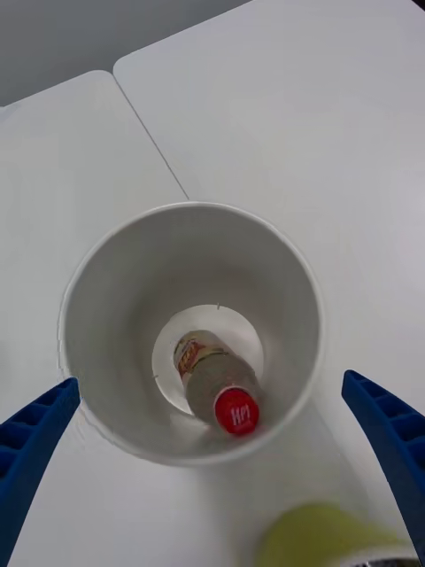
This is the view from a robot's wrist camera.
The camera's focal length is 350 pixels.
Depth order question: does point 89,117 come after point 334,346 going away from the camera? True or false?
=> True.
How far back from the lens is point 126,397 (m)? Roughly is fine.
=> Somewhere near 0.35 metres.
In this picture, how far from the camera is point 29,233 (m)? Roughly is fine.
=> Depth: 0.56 metres.
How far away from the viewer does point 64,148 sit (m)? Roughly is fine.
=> Maybe 0.63 metres.
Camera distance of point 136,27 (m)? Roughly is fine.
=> About 0.74 metres.
